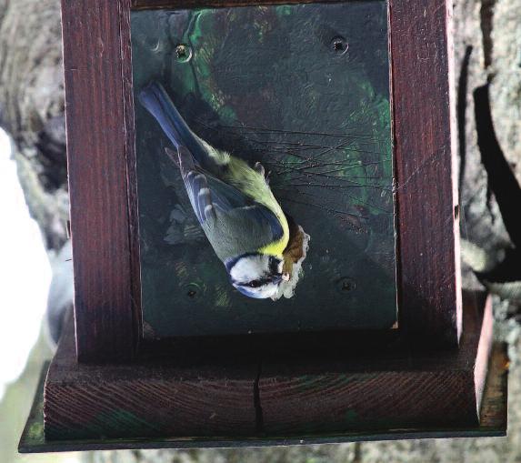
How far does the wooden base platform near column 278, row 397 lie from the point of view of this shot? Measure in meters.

0.65

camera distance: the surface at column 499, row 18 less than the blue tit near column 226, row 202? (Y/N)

N

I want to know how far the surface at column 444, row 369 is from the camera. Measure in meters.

0.64

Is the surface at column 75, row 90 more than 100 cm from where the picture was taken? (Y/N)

N

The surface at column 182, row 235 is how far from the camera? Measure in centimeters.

67

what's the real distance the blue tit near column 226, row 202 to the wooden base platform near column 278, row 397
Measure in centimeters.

9

